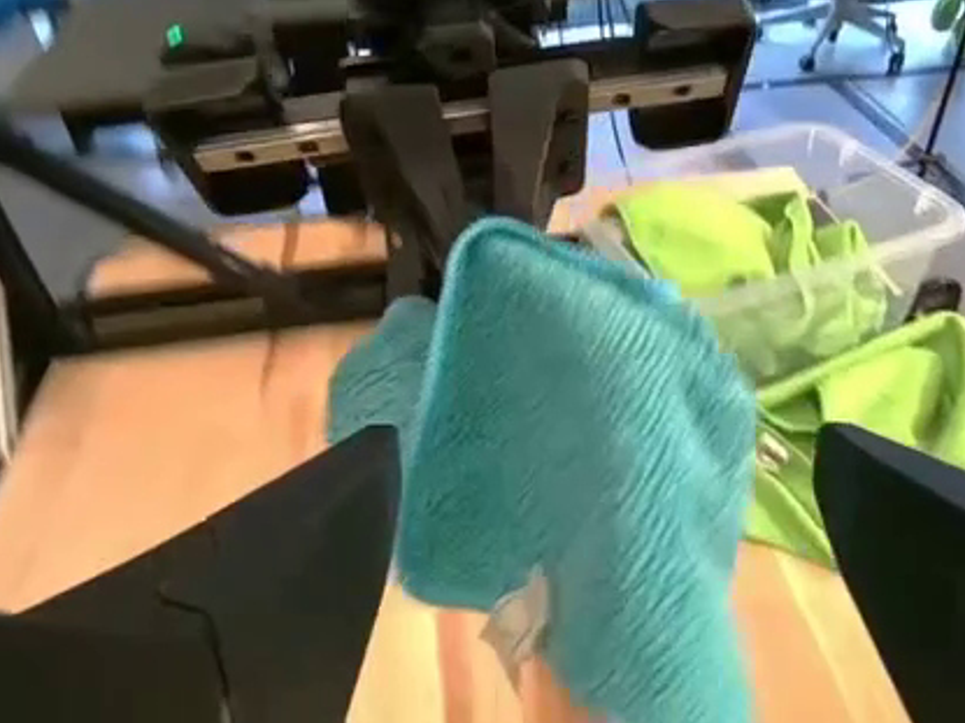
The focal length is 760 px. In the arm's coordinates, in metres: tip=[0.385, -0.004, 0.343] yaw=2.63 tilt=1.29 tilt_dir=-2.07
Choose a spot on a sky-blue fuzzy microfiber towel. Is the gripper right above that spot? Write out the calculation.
Sky-blue fuzzy microfiber towel: at (570, 403)
Spot straight below the gripper: (613, 650)
Gap right in the image ≈ -0.007 m
Gap up in the image ≈ 0.043 m
Image right, in the arm's axes = (cos(yaw), sin(yaw)) = (cos(2.63), sin(2.63)) = (-0.872, 0.490)
Image up, in the arm's axes = (-sin(yaw), cos(yaw)) = (-0.490, -0.872)
Move = gap right · image right + gap up · image up = -0.007 · (-0.872, 0.490) + 0.043 · (-0.490, -0.872) = (-0.015, -0.041) m
Target = tip + move = (0.385, -0.004) + (-0.015, -0.041) = (0.370, -0.045) m
Length of the move = √((-0.015)² + (-0.041)²) = 0.044 m
Lined up (within 0.02 m)? 0.044 ≥ 0.02, so no
